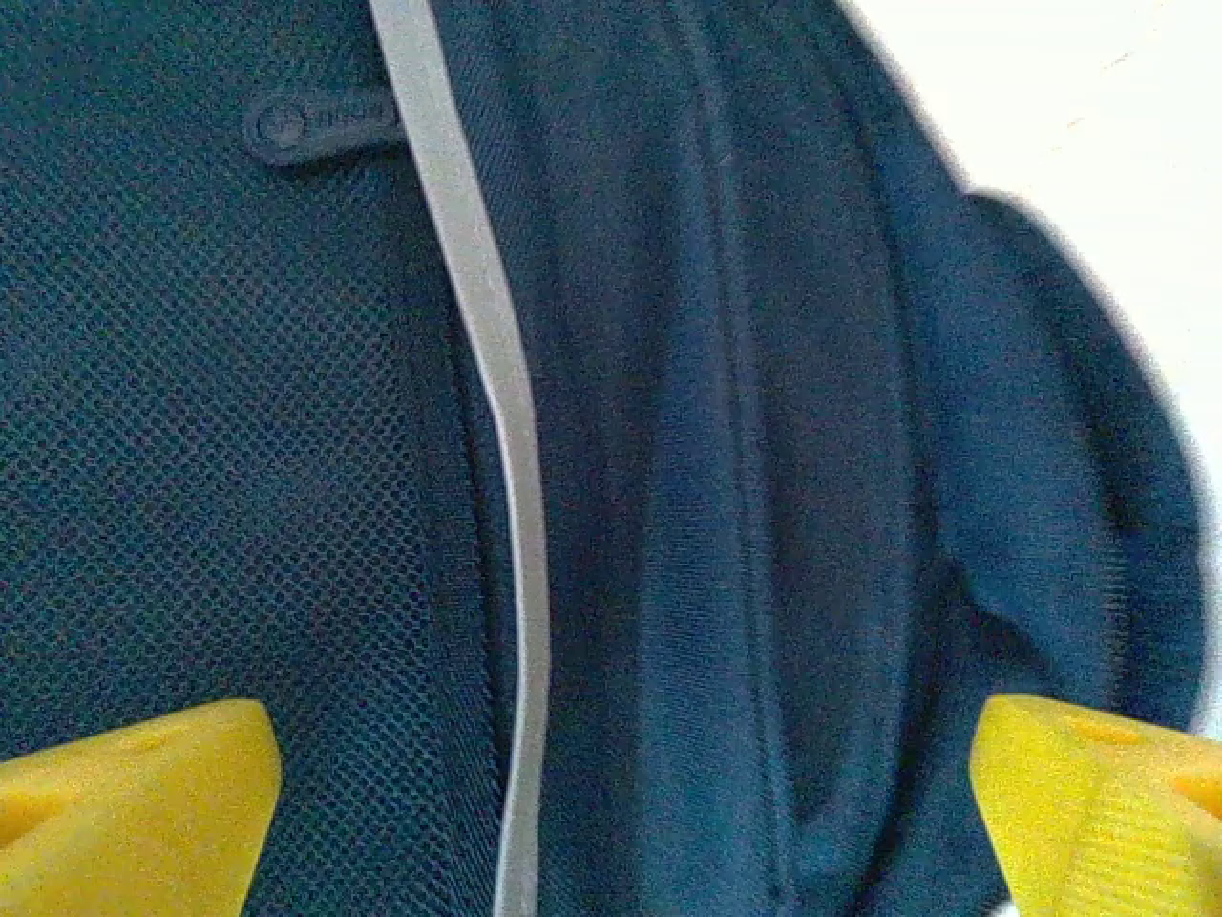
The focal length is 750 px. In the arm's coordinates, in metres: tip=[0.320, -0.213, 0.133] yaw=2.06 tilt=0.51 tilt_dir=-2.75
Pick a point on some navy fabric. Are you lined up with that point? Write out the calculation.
Navy fabric: pixel (867, 488)
Spot straight below the gripper: (614, 677)
Offset right in the image ≈ 0.047 m
Offset up in the image ≈ 0.031 m
Image right, in the arm's axes = (cos(yaw), sin(yaw)) = (cos(2.06), sin(2.06)) = (-0.470, 0.883)
Image up, in the arm's axes = (-sin(yaw), cos(yaw)) = (-0.883, -0.470)
Move = offset right × image right + offset up × image up = 0.047 × (-0.470, 0.883) + 0.031 × (-0.883, -0.470) = (-0.049, 0.027) m
Target = tip + move = (0.320, -0.213) + (-0.049, 0.027) = (0.271, -0.186) m
Distance to move = √((-0.049)² + 0.027²) = 0.056 m
Lined up (within 0.02 m)? 0.056 ≥ 0.02, so no
